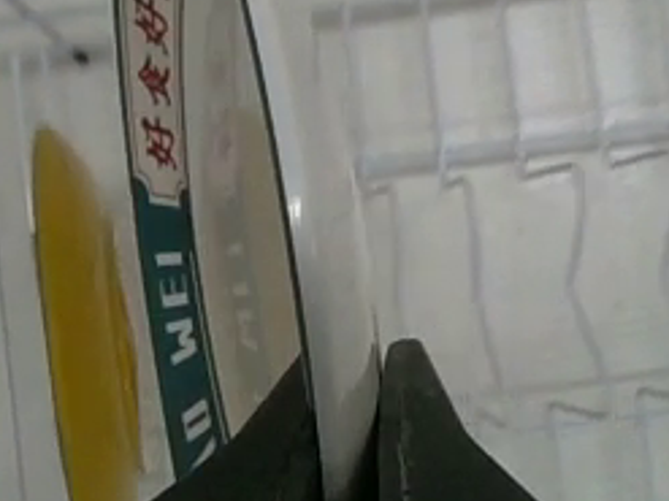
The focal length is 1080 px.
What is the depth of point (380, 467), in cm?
10.0
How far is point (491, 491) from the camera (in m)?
0.09
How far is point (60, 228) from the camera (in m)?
0.31
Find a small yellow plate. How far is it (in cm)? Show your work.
Pixel: (93, 372)
Edge pixels: (48, 335), (129, 325)
Size in the image = √((129 − 48)² + (335 − 325)²) = 82 px
Physical size ≈ 2.4 cm
Distance = focal length × physical size ÷ size in the image = 1080 × 2.4 ÷ 82 = 31.6 cm
